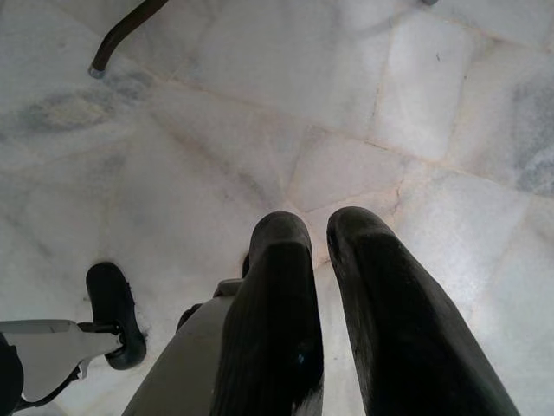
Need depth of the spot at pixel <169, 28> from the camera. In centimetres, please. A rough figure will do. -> 64 centimetres.
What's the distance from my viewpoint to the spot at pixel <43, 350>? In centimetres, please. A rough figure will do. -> 39 centimetres.
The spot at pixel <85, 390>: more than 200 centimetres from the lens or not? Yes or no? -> No.
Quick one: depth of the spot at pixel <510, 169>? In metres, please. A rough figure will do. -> 0.63 metres.
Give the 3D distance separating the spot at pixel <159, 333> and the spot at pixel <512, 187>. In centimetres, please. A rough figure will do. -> 69 centimetres.
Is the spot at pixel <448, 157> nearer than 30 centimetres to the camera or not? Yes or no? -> No.
